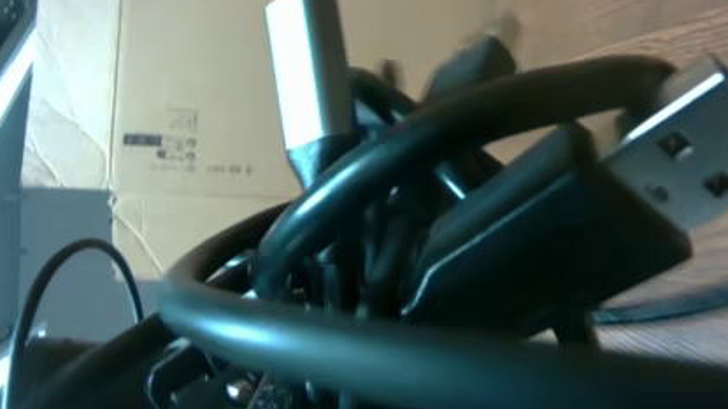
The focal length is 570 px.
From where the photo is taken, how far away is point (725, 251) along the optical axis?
0.461 metres

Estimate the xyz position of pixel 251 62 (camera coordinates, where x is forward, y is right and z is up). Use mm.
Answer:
(1017, -204, 258)

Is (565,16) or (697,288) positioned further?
(565,16)

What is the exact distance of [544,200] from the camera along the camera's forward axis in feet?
0.263

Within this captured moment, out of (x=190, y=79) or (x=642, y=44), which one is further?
(x=190, y=79)

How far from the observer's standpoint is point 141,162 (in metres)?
1.016

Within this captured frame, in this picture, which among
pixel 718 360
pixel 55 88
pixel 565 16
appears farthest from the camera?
pixel 55 88

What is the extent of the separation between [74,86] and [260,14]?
356 millimetres

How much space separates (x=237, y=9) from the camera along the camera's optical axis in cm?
100.6

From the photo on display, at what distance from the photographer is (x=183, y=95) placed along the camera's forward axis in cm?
101.3

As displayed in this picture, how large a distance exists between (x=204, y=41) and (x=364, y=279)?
100.9cm

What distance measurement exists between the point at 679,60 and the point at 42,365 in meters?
0.537

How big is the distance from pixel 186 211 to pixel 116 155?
0.160 m

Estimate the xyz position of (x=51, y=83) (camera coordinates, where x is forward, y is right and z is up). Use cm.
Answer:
(99.2, -55.8, 21.6)

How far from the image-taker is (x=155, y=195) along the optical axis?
3.358 feet

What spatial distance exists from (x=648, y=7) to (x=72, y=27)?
0.922 meters

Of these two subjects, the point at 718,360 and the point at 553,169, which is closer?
the point at 553,169

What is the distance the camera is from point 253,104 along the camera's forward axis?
102.4 centimetres

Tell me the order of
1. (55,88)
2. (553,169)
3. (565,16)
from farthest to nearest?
(55,88) → (565,16) → (553,169)

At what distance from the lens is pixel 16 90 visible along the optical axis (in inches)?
127.33

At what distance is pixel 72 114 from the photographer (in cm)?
99.9

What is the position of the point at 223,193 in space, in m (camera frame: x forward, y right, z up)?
(1.035, -0.255, 0.020)
